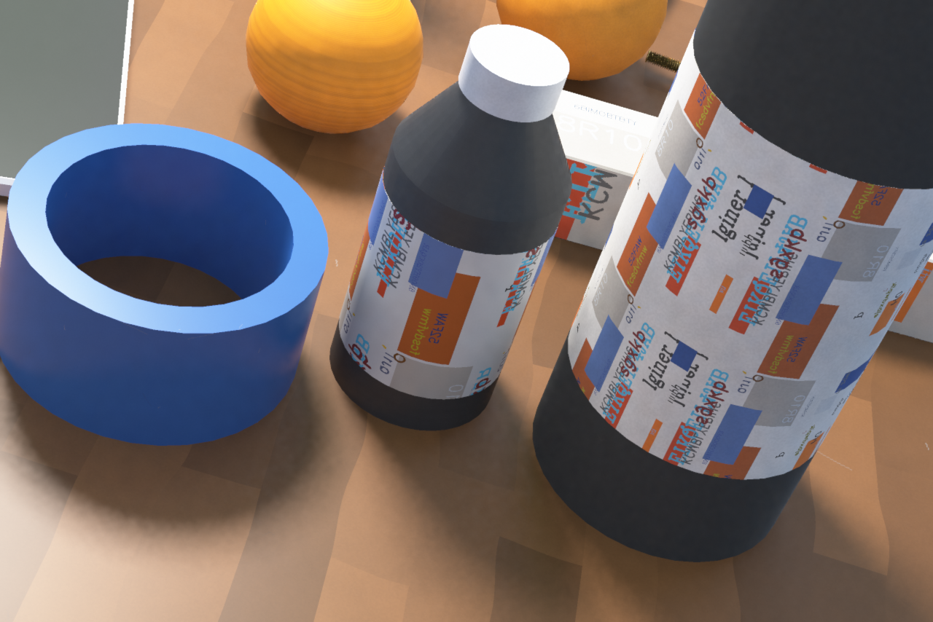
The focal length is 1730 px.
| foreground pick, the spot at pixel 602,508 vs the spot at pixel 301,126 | The spot at pixel 602,508. |
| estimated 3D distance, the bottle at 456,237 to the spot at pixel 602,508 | 10.2 centimetres. |
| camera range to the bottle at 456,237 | 51.0 centimetres. |
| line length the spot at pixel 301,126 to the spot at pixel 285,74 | 3.0 centimetres. |
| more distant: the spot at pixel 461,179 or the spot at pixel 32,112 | The spot at pixel 32,112. |
